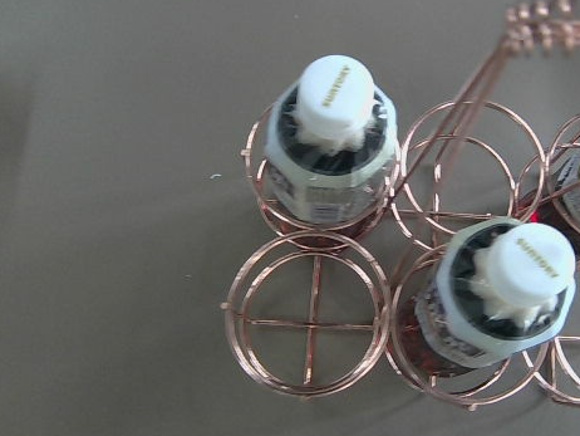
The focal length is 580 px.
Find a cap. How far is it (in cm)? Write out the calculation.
Location: (335, 89)
Edge pixels: (331, 141), (340, 56)
Size in the image = √((340 − 331)² + (141 − 56)²) = 85 px
Actual size ≈ 4.0 cm
Distance from the camera = focal length × actual size / size in the image = 580 × 4.0 / 85 = 27.3 cm
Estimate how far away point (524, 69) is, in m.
0.500
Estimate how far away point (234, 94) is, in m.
0.471
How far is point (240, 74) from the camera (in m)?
0.476
